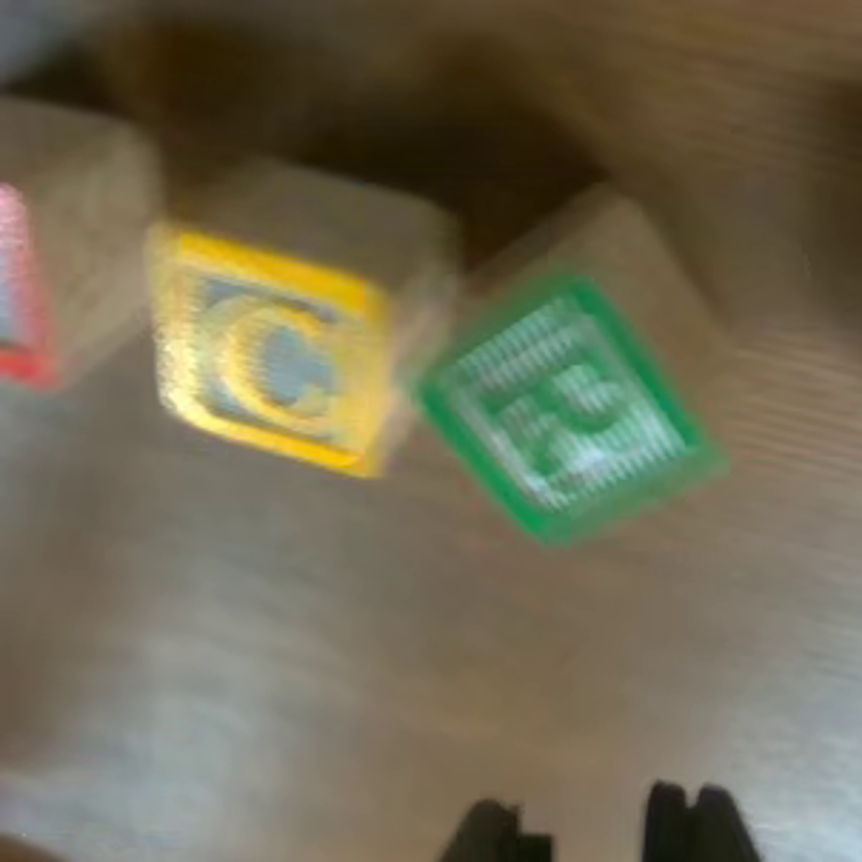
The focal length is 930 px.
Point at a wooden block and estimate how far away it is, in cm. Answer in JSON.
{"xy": [309, 258], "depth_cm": 11.8}
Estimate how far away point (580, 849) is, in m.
0.226
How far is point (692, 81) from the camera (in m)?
0.119
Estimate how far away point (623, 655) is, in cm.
18.3
